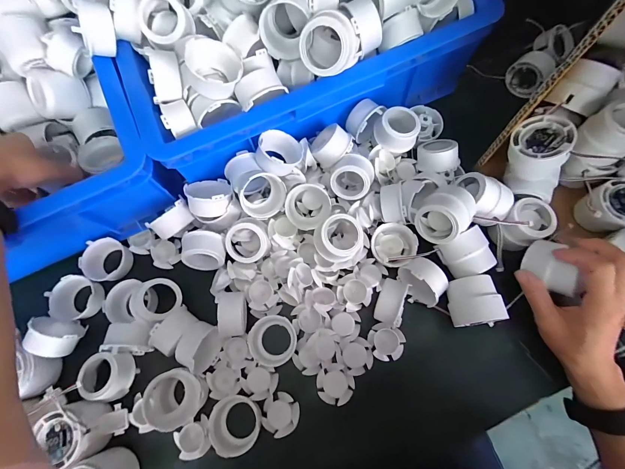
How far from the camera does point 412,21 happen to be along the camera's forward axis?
0.321 m

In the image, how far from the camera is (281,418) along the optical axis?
32.3 cm

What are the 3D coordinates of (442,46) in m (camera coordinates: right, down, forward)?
(0.146, -0.212, 0.336)

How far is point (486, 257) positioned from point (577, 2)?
1.161ft

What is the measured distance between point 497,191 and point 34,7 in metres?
0.604

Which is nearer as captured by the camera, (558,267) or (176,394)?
(558,267)

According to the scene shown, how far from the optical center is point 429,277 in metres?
0.322

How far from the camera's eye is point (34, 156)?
1.069 feet

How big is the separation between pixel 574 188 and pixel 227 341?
461 mm

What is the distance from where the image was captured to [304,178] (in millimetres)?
386

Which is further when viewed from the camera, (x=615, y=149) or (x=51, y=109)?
(x=51, y=109)

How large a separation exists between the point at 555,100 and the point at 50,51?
1.947ft

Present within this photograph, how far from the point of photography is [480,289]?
32.7 cm

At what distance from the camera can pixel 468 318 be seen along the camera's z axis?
0.329m

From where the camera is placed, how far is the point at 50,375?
339 millimetres

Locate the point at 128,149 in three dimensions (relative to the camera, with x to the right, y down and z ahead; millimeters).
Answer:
(-186, -86, 303)

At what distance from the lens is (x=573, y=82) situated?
33.0 cm

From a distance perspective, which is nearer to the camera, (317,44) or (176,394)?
(317,44)

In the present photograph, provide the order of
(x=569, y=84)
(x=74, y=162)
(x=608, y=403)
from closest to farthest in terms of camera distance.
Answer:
(x=608, y=403) < (x=569, y=84) < (x=74, y=162)

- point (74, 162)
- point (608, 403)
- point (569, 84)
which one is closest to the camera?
point (608, 403)

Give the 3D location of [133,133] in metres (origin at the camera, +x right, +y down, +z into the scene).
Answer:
(-0.186, -0.105, 0.310)

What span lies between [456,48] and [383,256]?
26.0 centimetres

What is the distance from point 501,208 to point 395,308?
0.170 meters
